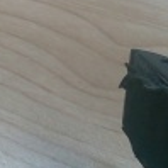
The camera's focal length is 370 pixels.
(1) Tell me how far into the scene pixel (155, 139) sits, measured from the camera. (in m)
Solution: 0.090 metres
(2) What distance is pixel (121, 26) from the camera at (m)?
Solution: 0.173 metres
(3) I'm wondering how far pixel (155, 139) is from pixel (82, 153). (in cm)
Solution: 5.0 centimetres
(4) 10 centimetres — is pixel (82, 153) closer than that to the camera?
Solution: No
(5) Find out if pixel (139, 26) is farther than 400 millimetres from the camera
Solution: No
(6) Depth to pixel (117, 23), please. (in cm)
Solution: 17.4 centimetres
